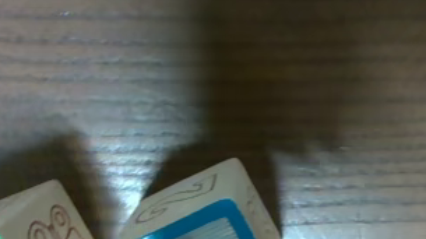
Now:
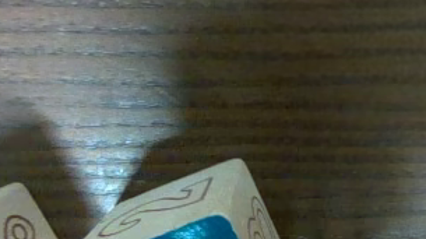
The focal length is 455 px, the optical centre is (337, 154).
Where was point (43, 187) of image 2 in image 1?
[73, 184]
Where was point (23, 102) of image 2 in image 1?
[60, 117]
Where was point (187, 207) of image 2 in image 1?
[201, 196]
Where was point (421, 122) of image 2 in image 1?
[372, 132]
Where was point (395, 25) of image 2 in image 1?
[352, 59]
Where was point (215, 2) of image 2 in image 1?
[213, 41]
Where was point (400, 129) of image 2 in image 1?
[356, 137]
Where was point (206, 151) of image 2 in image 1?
[204, 155]
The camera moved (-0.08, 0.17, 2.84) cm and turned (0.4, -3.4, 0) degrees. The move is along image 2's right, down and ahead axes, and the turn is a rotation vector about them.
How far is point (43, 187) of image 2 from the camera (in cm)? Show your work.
In image 1: (73, 184)
Lens distortion: small
Corrected for the turn = (73, 184) rotated by (-0.4, 3.4, 0) degrees = (108, 186)
Parallax in x = 108 - 43 = 65 px
Pixels from centre = 108 - 337 = -229 px
Depth = (focal length * move right - pixels from centre * move ahead) / parallax = (455 * (-0.08) - (-229) * 2.84) / 65 = (-36.4 - (-650.36)) / 65 = 613.96 / 65 = 9.4 cm
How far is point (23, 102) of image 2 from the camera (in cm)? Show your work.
In image 1: (60, 117)
Lens distortion: too large to triangulate
Estimated depth ≈ 8.7 cm
